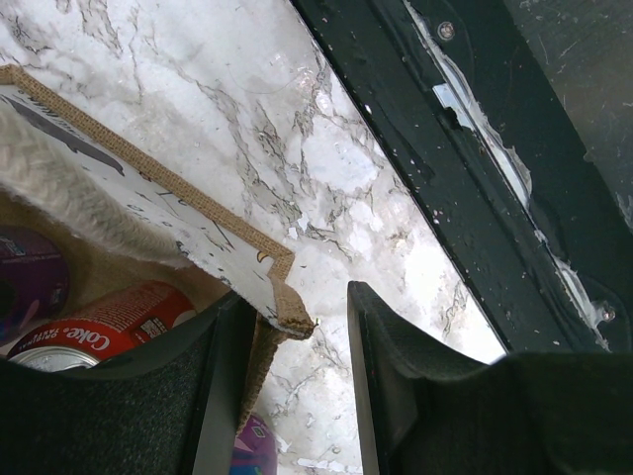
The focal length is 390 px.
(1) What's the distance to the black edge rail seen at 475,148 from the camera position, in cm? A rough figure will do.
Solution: 28 centimetres.
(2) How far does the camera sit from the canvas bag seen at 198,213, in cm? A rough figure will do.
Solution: 25 centimetres.
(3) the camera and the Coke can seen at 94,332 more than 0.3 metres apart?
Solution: No.
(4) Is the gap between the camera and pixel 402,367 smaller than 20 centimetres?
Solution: Yes.
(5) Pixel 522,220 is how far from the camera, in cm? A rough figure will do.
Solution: 28 centimetres.
